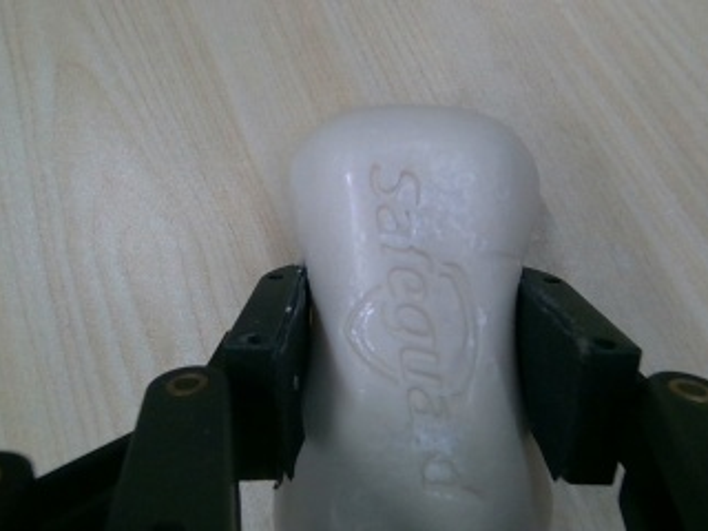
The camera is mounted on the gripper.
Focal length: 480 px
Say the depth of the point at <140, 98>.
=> About 5.0 in.
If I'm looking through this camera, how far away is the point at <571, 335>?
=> 2.7 in.
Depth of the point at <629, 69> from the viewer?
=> I'd estimate 5.0 in.
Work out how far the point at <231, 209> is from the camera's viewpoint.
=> Roughly 4.7 in from the viewpoint.
